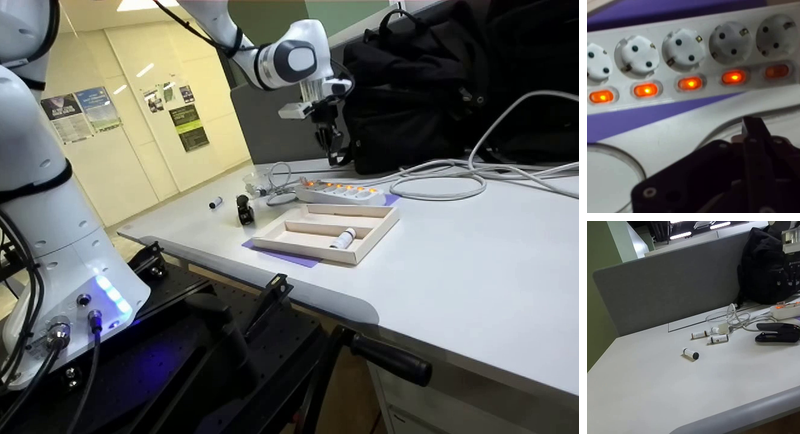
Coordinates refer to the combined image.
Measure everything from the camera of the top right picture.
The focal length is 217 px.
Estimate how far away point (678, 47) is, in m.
0.207
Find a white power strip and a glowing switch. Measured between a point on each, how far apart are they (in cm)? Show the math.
White power strip: at (669, 89), depth ≈ 20.6 cm
Glowing switch: at (734, 77), depth ≈ 20.5 cm
Gap across the image ≈ 6.3 cm
Depth gap = 20.6 - 20.5 = 0.1 cm
Distance = sqrt(gap across the image^2 + depth gap^2) = sqrt(6.3^2 + 0.1^2) = 6.3 cm
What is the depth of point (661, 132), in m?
0.259
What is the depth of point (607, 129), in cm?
25.2
